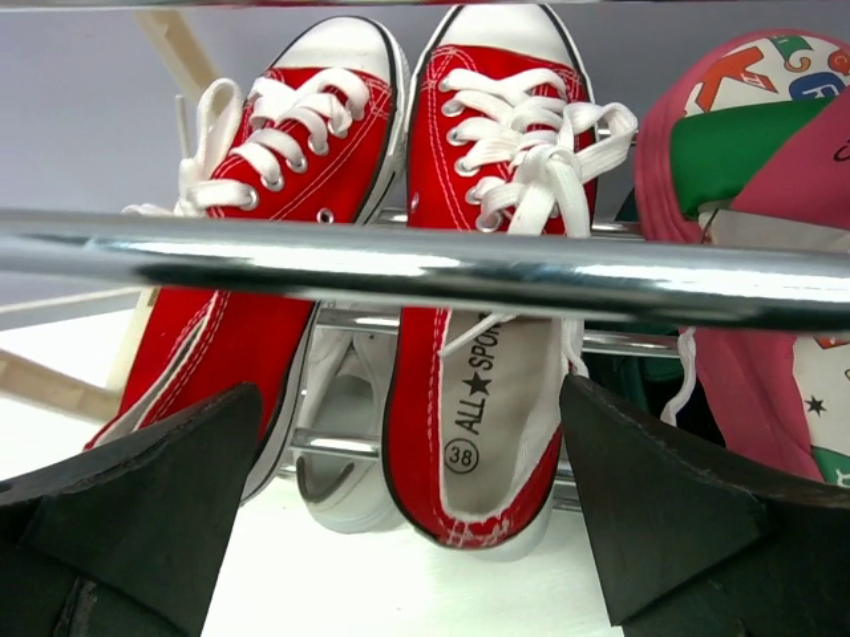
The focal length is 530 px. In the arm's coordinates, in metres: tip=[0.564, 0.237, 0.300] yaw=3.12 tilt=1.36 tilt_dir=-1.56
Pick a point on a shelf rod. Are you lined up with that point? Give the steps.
Shelf rod: at (399, 266)
Spot straight below the gripper: (417, 408)
Error right in the image ≈ 0.013 m (measured parallel to the ground, though from here the point appears left of the landing spot)
Error up in the image ≈ -0.014 m (measured parallel to the ground, though from here the point appears above the landing spot)
Image right, in the arm's axes = (cos(yaw), sin(yaw)) = (cos(3.12), sin(3.12)) = (-1.000, 0.022)
Image up, in the arm's axes = (-sin(yaw), cos(yaw)) = (-0.022, -1.000)
Move = error right * image right + error up * image up = 0.013 * (-1.000, 0.022) + (-0.014) * (-0.022, -1.000) = (-0.013, 0.014) m
Target = tip + move = (0.564, 0.237) + (-0.013, 0.014) = (0.551, 0.251) m
Distance to move = sqrt((-0.013)^2 + 0.014^2) = 0.019 m
Lined up (within 0.02 m)? 0.019 < 0.02, so yes
